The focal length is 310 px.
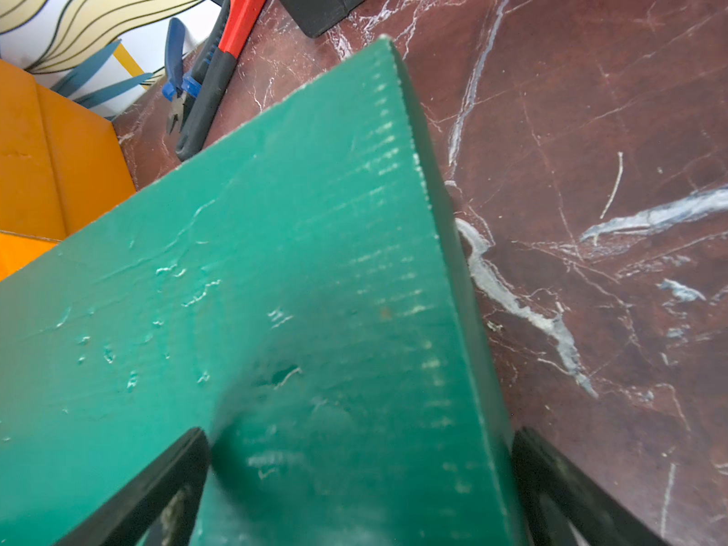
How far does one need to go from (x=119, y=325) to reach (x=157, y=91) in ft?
1.159

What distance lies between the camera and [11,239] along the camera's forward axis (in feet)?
0.714

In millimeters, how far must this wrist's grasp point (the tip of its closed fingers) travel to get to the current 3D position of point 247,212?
85

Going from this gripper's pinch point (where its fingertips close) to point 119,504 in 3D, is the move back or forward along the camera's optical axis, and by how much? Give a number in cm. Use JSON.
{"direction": "back", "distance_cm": 3.1}

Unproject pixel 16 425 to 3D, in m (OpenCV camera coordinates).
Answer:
(-0.188, 0.077, 0.163)

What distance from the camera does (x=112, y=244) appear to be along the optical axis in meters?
0.151

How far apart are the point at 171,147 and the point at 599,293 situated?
1.335 ft

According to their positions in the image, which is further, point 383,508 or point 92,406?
point 92,406

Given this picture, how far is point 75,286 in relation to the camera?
0.527 ft

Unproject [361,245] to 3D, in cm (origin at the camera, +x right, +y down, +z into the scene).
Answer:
(-0.1, -0.8, 9.4)

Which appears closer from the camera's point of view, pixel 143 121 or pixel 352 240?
pixel 352 240

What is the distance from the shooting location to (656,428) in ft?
0.467

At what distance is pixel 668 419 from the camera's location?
0.141 meters

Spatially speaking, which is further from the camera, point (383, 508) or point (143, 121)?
point (143, 121)

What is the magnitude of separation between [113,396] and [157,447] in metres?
0.038

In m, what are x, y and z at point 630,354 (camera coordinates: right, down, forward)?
(0.127, 0.036, 0.150)

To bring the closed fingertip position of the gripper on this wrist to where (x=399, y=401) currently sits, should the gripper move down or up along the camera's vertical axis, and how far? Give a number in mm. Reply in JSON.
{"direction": "up", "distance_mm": 17}

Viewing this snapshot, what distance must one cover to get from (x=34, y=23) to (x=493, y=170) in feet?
1.668

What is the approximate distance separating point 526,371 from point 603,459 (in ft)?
0.151

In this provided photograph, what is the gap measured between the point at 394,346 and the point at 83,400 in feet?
0.519

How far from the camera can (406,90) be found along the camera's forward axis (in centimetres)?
9.7

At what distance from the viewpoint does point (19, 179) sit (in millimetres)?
249

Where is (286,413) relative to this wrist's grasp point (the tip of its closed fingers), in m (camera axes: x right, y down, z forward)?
(-0.023, -0.008, 0.002)

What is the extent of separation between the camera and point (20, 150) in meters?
0.263

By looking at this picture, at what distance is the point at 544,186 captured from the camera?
0.574 feet

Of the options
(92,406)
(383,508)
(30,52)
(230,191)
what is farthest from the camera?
(30,52)

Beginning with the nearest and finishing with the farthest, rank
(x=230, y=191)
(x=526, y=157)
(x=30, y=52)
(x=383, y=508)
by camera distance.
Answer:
(x=383, y=508), (x=230, y=191), (x=526, y=157), (x=30, y=52)
